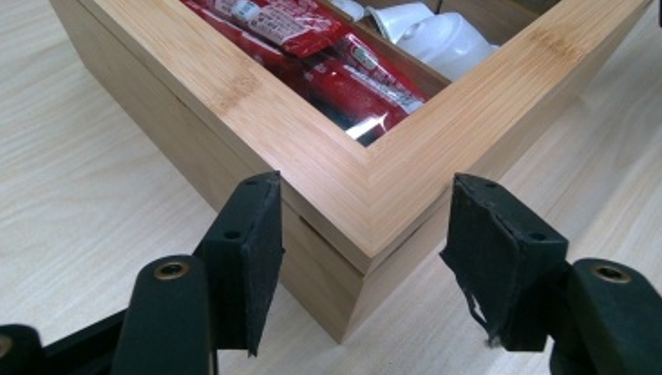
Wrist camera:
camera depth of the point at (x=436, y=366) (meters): 0.159
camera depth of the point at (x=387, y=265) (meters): 0.098
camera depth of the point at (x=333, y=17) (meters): 0.159
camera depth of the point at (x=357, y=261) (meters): 0.099
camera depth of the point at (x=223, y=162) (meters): 0.125
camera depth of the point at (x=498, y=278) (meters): 0.075
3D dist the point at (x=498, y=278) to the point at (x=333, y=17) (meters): 0.125
